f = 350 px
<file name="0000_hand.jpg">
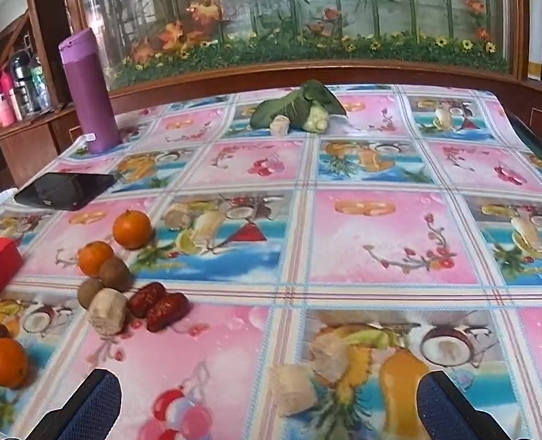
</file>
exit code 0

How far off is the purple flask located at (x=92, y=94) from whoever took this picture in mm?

514mm.

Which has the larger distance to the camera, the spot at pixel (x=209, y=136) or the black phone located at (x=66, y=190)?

The spot at pixel (x=209, y=136).

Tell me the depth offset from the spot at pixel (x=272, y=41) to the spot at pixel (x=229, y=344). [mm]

-1092mm.

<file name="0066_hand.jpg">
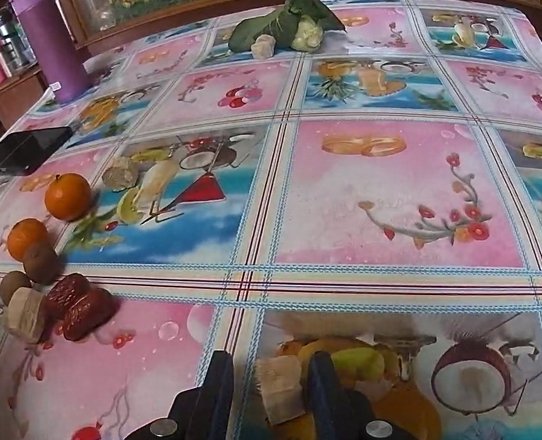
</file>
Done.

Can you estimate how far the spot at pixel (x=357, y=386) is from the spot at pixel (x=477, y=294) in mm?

67mm.

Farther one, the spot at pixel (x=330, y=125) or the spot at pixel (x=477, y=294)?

The spot at pixel (x=330, y=125).

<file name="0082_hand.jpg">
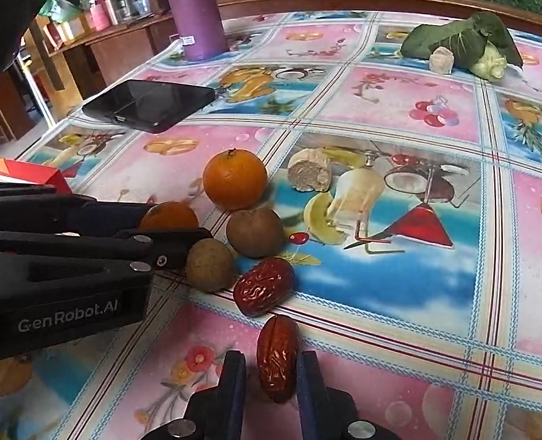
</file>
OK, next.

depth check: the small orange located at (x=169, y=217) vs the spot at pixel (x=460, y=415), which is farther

The small orange located at (x=169, y=217).

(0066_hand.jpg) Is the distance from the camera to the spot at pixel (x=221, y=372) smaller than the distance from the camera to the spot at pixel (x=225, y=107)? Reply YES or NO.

YES.

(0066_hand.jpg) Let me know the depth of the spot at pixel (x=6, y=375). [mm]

140mm.

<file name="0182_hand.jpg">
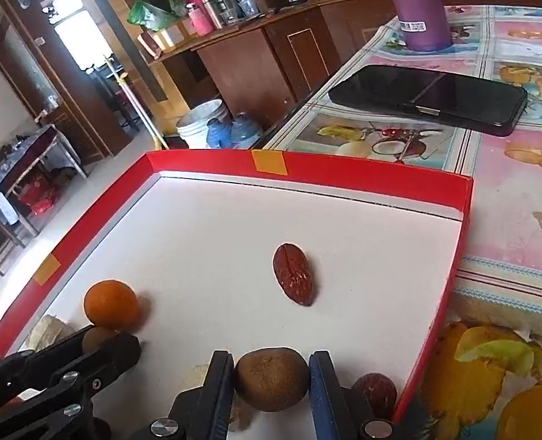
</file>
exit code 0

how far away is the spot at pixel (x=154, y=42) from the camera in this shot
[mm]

1695mm.

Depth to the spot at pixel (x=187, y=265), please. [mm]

208mm.

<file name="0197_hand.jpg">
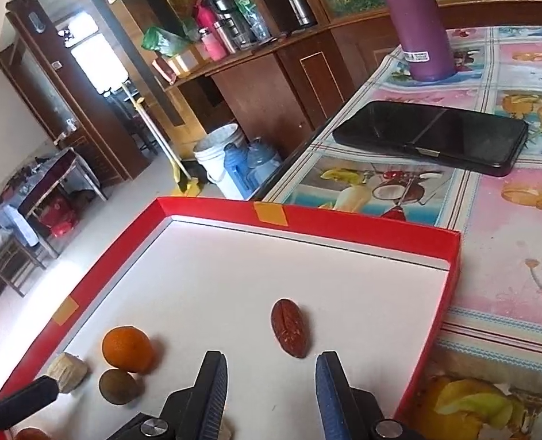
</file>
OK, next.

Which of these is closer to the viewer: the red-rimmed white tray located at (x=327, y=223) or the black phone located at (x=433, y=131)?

The red-rimmed white tray.

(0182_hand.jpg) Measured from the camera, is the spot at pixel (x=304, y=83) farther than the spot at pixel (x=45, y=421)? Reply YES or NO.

YES.

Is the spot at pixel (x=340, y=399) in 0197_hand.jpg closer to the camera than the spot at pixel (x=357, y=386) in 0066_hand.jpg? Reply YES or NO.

YES.

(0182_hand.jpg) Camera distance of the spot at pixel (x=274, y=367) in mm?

108mm.

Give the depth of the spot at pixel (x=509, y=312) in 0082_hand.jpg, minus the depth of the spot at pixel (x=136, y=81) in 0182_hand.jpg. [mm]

-1938mm.

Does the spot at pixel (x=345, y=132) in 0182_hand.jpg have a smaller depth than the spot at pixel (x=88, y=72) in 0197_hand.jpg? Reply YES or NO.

YES.

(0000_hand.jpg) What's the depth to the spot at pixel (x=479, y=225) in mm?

271mm.

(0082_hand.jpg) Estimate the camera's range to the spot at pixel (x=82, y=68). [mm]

1799mm.

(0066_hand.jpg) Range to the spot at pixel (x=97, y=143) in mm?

304mm.

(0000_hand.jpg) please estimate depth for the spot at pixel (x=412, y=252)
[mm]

250mm.

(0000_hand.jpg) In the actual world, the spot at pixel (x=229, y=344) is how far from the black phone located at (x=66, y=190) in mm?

345mm.

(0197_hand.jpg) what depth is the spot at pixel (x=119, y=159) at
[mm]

3431mm.

